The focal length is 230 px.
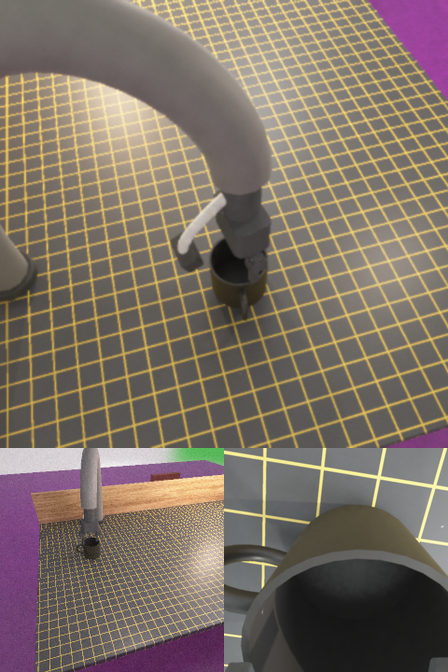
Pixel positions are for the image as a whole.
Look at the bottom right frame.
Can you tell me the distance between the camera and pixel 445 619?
107mm

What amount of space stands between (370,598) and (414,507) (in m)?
0.071

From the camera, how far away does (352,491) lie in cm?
14.4

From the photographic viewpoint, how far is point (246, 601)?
9.4 cm

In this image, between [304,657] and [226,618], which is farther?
[226,618]

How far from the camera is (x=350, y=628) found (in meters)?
0.167

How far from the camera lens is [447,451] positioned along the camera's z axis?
132 mm

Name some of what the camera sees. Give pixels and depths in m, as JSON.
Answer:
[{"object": "mug", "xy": [346, 599], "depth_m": 0.170}]

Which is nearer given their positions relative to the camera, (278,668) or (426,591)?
(278,668)

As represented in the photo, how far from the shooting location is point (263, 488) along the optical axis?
0.147 meters

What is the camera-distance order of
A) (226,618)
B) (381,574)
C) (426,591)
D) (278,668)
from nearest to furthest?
(278,668)
(426,591)
(381,574)
(226,618)

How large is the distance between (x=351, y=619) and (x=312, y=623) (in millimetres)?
35

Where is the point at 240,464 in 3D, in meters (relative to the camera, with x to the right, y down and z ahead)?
(-0.057, -0.058, 0.142)

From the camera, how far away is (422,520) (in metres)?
0.148

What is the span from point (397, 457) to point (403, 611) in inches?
3.91

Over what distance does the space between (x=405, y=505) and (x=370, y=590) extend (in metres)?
0.064

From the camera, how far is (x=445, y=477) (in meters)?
0.138

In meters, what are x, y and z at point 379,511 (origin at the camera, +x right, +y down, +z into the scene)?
(0.026, -0.029, 0.137)
